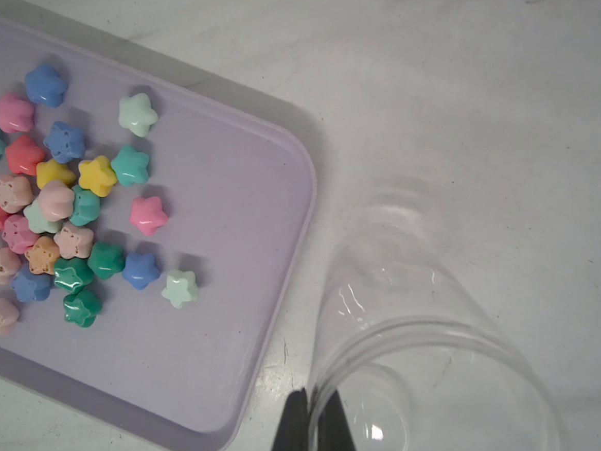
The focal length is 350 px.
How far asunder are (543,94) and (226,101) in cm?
19.1

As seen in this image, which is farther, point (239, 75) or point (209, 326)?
point (209, 326)

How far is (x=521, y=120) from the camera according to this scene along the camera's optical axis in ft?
0.649

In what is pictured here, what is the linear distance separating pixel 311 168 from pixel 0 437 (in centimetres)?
31.5

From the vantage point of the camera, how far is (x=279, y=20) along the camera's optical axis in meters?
0.206

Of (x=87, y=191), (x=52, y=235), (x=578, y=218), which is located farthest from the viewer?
(x=52, y=235)

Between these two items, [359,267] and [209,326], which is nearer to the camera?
[359,267]

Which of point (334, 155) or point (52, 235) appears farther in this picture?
point (52, 235)

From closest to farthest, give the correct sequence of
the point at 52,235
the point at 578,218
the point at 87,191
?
the point at 578,218 < the point at 87,191 < the point at 52,235

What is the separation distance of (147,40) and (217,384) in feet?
0.720

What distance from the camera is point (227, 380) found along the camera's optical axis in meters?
0.249

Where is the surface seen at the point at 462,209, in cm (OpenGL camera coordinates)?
(10.1, 0.9, -21.0)

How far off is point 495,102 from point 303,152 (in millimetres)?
118

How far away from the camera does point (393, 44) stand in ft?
0.657

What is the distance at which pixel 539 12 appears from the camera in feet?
0.616

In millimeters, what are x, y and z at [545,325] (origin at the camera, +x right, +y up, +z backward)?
(156, -59, -216)

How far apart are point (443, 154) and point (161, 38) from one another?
18.9cm

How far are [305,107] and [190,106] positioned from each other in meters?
0.073

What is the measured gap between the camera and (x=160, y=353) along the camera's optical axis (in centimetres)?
25.2

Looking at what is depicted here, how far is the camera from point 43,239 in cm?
23.9

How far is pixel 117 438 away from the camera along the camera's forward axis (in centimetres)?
27.2

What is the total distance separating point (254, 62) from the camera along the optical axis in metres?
0.212

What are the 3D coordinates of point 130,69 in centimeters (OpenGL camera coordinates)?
(-10.5, 9.0, -21.4)
